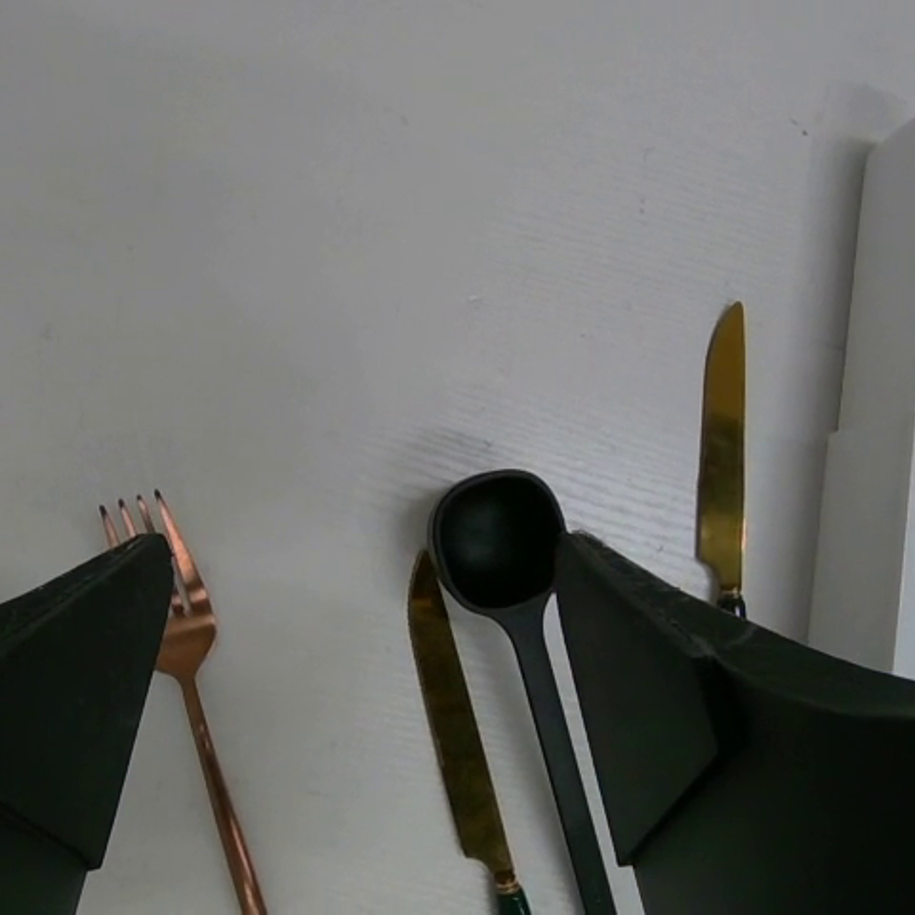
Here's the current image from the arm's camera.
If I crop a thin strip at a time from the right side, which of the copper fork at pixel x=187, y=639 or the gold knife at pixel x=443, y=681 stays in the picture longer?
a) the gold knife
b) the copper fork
b
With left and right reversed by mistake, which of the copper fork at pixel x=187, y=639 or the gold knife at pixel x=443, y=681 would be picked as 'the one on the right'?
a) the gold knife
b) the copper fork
b
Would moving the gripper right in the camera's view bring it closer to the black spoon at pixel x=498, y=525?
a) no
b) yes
b
